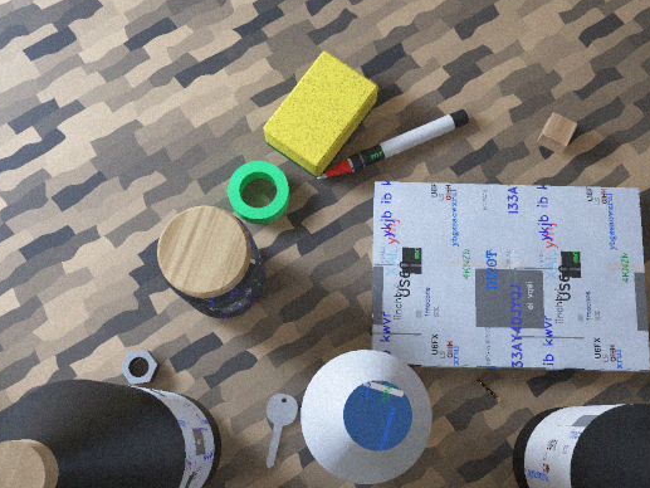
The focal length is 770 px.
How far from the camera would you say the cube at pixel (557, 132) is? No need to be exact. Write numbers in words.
sixty-six centimetres

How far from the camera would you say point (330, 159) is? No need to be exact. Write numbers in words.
sixty-six centimetres

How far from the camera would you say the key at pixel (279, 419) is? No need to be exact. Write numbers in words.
sixty-three centimetres

